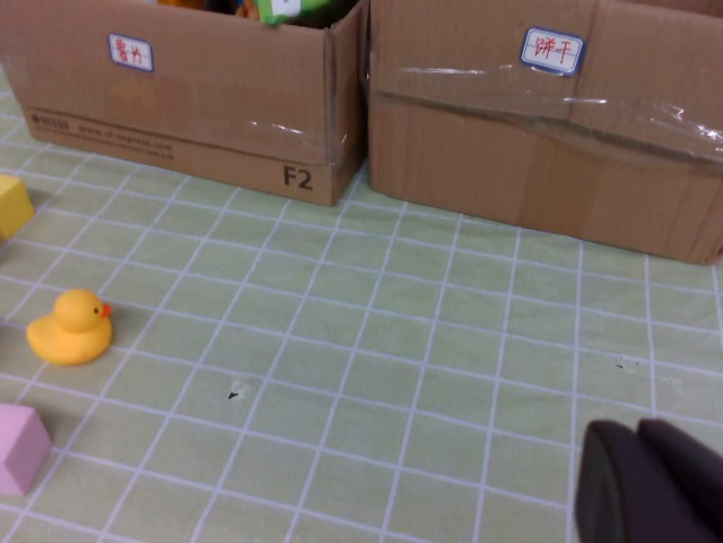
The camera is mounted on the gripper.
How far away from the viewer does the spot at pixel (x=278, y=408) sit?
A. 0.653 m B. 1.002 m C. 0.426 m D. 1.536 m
C.
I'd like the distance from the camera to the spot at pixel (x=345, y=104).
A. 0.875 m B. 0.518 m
B.
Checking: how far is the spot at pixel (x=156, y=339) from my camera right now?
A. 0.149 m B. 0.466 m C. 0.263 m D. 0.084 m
B.
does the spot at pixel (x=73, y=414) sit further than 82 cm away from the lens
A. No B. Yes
A.
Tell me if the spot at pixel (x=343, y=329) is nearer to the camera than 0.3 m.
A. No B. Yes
A.
